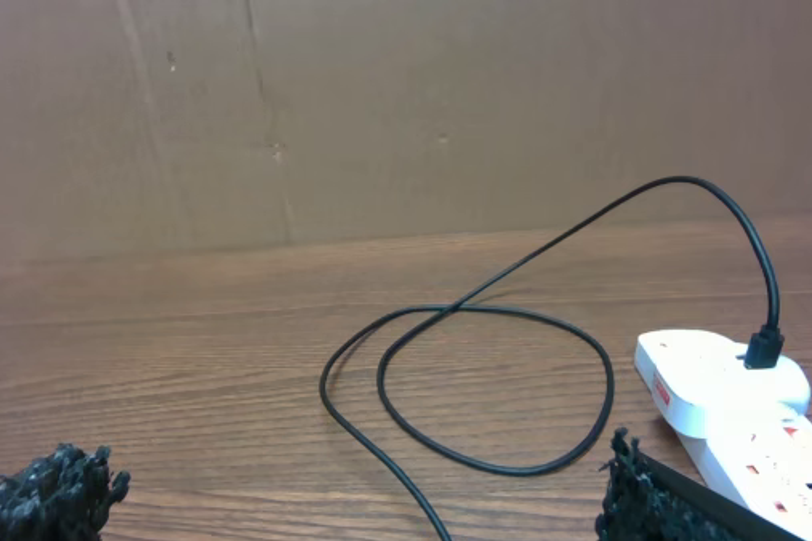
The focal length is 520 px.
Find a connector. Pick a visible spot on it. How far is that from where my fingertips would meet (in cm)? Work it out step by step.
Where the fingertips would meet: at (359, 476), depth: about 9.5 cm
Connector: at (766, 341), depth: about 27.1 cm
Forward = object depth - fingertip depth = 27.1 - 9.5 = 17.6 cm
Right of the fingertips: about 21.4 cm
Down from the fingertips: about -0.5 cm
Distance = sqrt(forward^2 + right^2 + down^2) = sqrt(17.6^2 + 21.4^2 + (-0.5)^2) = 27.7 cm
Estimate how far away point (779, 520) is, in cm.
23.8
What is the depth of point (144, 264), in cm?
66.2
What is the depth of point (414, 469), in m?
0.320
